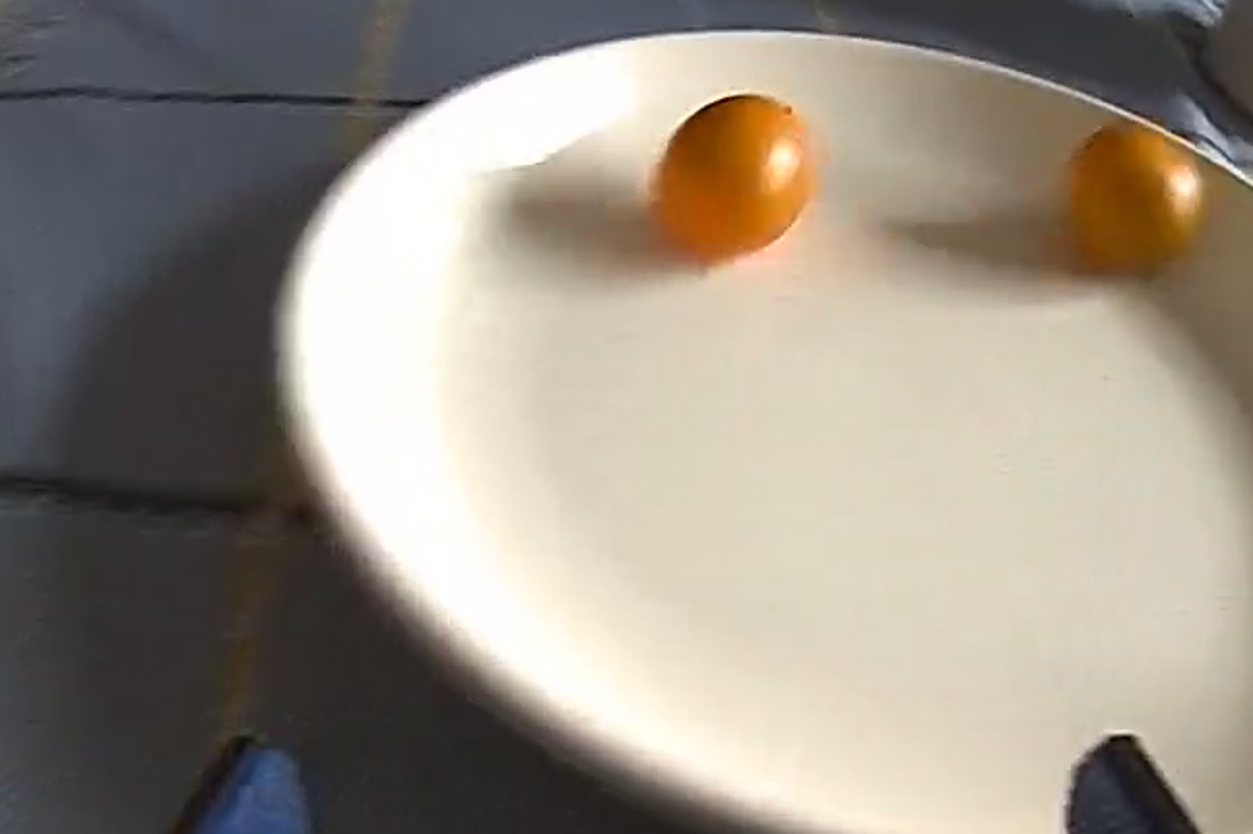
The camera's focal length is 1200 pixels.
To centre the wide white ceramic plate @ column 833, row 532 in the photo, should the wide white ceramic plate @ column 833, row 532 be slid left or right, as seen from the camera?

Left

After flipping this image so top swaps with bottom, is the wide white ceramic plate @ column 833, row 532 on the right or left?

Right

